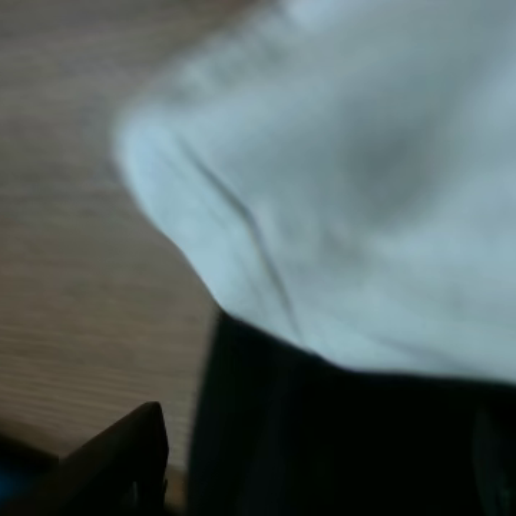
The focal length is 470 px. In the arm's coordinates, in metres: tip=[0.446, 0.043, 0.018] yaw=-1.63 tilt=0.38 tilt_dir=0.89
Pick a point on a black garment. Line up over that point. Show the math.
Black garment: pixel (326, 439)
Spot straight below the gripper: (362, 369)
Gap right in the picture ≈ -0.010 m
Gap up in the picture ≈ -0.023 m
Picture right, in the arm's axes = (cos(yaw), sin(yaw)) = (cos(-1.63), sin(-1.63)) = (-0.059, -0.998)
Picture up, in the arm's axes = (-sin(yaw), cos(yaw)) = (0.998, -0.059)
Move = gap right * picture right + gap up * picture up = -0.010 * (-0.059, -0.998) + (-0.023) * (0.998, -0.059) = (-0.022, 0.011) m
Goal = tip + move = (0.446, 0.043) + (-0.022, 0.011) = (0.424, 0.054) m
Distance to move = sqrt((-0.022)^2 + 0.011^2) = 0.025 m
Lined up to begin with (within 0.02 m)? 0.025 >= 0.02, so no
